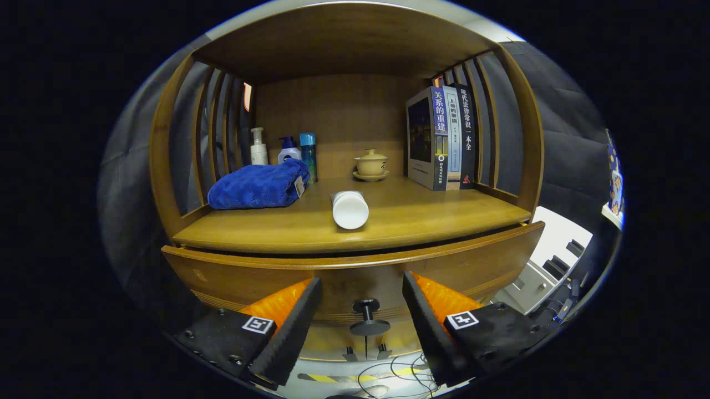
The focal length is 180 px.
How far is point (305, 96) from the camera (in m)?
0.410
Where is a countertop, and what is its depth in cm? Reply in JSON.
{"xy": [421, 216], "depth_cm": 22.4}
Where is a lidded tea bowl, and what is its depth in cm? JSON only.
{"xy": [371, 164], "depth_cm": 41.1}
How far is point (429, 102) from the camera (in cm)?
28.2
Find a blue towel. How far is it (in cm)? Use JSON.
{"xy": [258, 185], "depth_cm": 25.7}
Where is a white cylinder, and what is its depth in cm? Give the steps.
Position in the image: (349, 209)
Endpoints: (331, 211), (368, 208)
Span in pixels = √((368 − 331)² + (211 − 208)²) = 37 px
True span ≈ 3.8 cm
Distance from the camera = focal length × true span ÷ span in pixels = 180 × 3.8 ÷ 37 = 18.5 cm
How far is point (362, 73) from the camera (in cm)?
39.3
